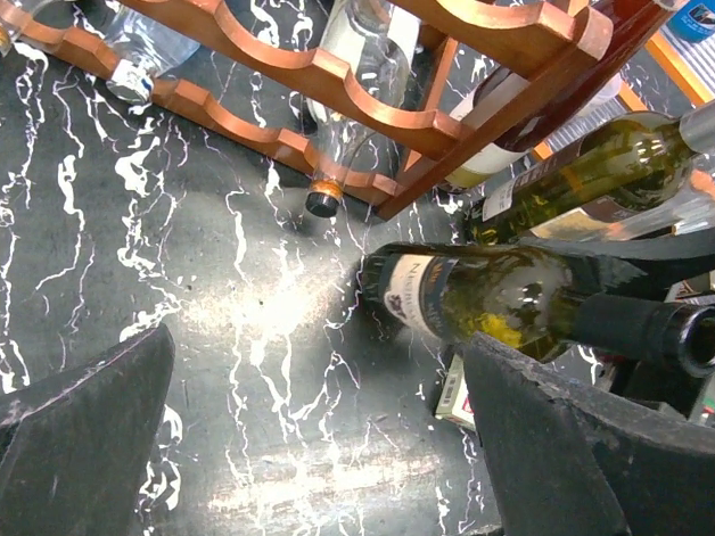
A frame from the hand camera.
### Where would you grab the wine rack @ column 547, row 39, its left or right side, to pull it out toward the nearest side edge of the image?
right

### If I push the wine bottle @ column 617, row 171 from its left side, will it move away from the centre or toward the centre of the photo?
away from the centre

